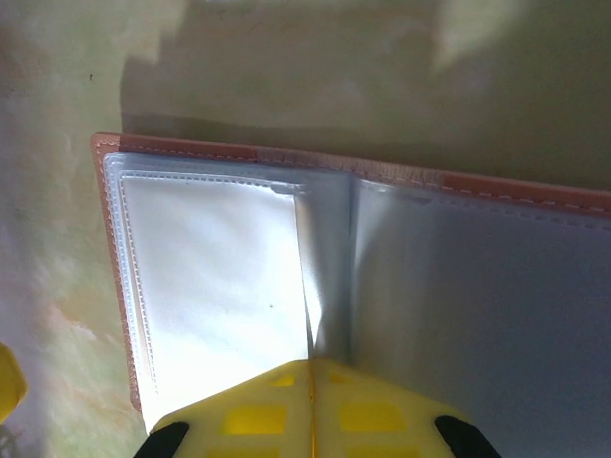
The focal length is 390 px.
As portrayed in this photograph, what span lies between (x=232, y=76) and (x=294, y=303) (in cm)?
5.5

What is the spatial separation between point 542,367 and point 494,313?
0.012 meters

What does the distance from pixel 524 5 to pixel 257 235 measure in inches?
2.49

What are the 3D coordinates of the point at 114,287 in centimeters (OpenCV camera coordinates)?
(-7.2, 2.2, 14.5)

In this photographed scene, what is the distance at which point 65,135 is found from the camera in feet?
0.440

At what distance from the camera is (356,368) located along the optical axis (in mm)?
88

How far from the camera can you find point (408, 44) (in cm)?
7.0

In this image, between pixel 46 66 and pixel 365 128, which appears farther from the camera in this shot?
pixel 46 66

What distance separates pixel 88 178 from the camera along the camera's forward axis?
13.4cm

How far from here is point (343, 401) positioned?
0.231 feet

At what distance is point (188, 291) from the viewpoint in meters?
0.103

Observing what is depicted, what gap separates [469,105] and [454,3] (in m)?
0.017

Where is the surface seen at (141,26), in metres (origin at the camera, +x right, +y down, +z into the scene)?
(-0.044, -0.054, 0.102)

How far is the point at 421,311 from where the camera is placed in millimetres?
76

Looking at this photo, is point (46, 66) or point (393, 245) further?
point (46, 66)

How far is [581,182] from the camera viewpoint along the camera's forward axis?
63 millimetres

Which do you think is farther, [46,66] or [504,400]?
[46,66]

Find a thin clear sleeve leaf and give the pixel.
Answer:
(307,275)
